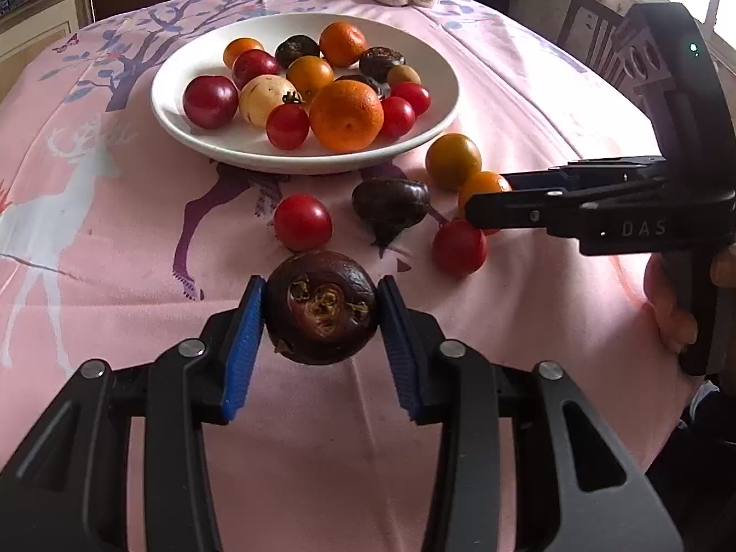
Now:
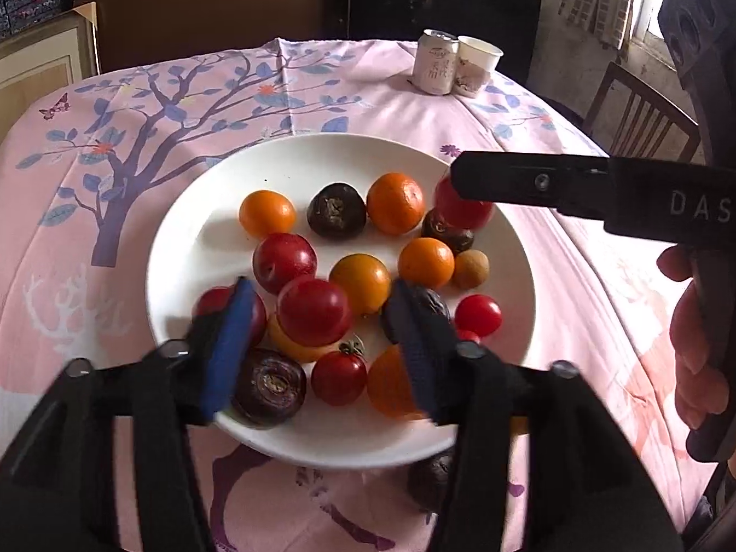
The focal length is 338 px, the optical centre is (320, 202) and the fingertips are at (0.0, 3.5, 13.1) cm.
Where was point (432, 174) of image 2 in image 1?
[376, 32]
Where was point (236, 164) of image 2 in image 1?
[220, 33]
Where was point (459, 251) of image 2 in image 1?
[393, 66]
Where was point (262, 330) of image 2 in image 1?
[234, 104]
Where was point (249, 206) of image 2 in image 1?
[228, 49]
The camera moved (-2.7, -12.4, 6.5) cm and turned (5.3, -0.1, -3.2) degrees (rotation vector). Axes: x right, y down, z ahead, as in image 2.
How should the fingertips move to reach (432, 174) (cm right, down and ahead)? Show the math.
In image 1: (376, 32)
Lens distortion: too large to triangulate
Estimated depth ≈ 27.9 cm
Right of the camera ≈ 9.6 cm
Down from the camera ≈ -2.4 cm
Offset = (right, down, depth) − fingertips = (9.6, -2.4, 27.9) − (0.0, 3.5, 13.1) = (9.6, -5.9, 14.8) cm
Between the fingers? no
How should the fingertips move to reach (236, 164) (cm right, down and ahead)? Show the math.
In image 1: (220, 33)
Lens distortion: too large to triangulate
Estimated depth ≈ 26.6 cm
Right of the camera ≈ -6.9 cm
Down from the camera ≈ -3.1 cm
Offset = (right, down, depth) − fingertips = (-6.9, -3.1, 26.6) − (0.0, 3.5, 13.1) = (-6.9, -6.6, 13.5) cm
Between the fingers? no
